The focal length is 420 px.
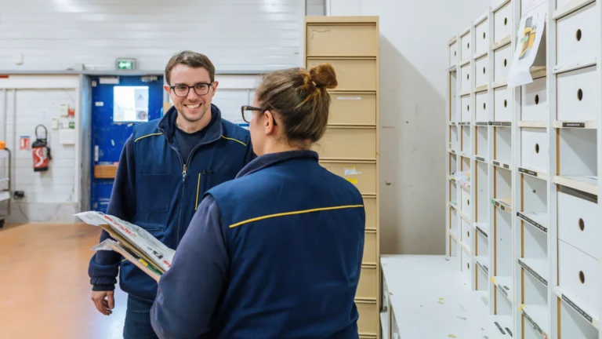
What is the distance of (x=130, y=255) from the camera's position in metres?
1.28

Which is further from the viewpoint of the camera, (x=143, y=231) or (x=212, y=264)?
(x=143, y=231)

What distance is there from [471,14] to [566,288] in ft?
9.63

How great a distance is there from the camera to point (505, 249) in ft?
7.32

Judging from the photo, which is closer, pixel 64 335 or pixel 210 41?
pixel 64 335

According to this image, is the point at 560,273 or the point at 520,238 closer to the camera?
the point at 560,273

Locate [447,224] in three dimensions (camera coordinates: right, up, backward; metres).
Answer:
(1.18, -0.44, -3.41)

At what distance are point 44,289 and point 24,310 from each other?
1.61 ft

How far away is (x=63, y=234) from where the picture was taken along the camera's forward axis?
598cm

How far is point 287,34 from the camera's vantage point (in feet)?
20.9

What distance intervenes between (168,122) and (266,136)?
816mm

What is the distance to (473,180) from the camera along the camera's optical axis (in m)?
2.59

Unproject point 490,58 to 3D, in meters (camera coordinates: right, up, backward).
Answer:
(1.01, 0.59, -2.26)

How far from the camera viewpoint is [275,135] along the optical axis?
108cm

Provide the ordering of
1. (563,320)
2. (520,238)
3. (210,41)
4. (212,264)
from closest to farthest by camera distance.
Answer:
(212,264)
(563,320)
(520,238)
(210,41)

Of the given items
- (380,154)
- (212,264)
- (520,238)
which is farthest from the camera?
(380,154)

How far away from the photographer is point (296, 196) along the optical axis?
97cm

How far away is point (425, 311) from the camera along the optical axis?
7.54 ft

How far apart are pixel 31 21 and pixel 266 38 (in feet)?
11.9

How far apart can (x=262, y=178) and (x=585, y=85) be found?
1.01 meters

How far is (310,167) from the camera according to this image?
105cm

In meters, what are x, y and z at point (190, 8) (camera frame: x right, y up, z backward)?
(-1.65, 2.41, -6.37)

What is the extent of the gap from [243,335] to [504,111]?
178cm
